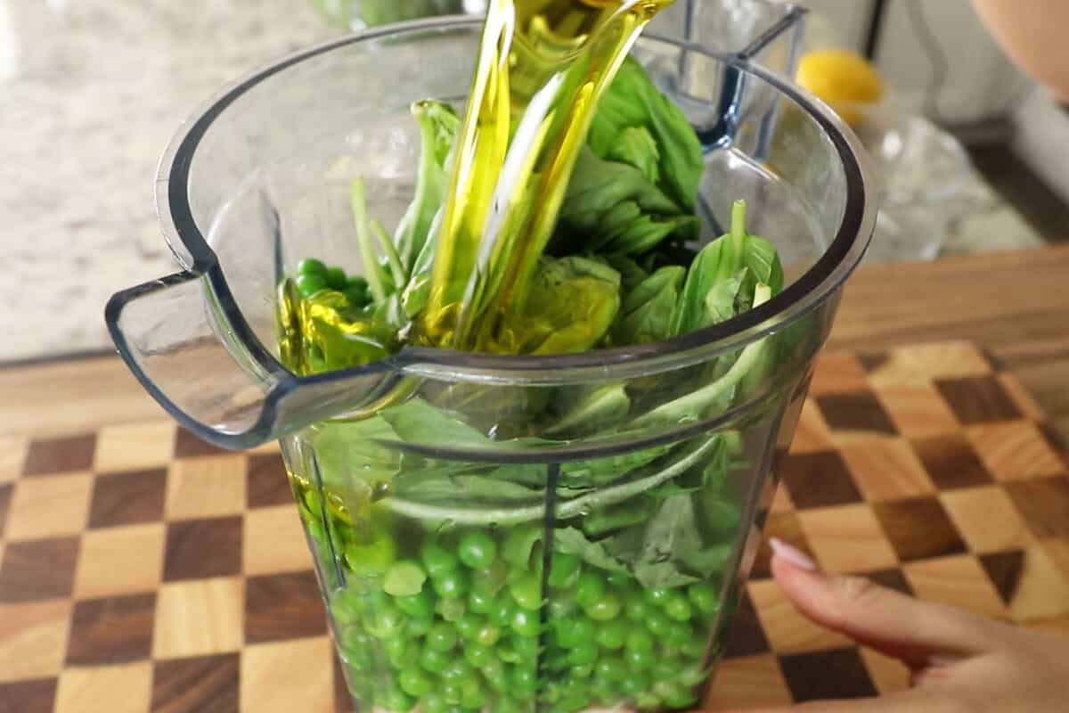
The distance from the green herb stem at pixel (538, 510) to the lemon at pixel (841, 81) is 54.3 cm.
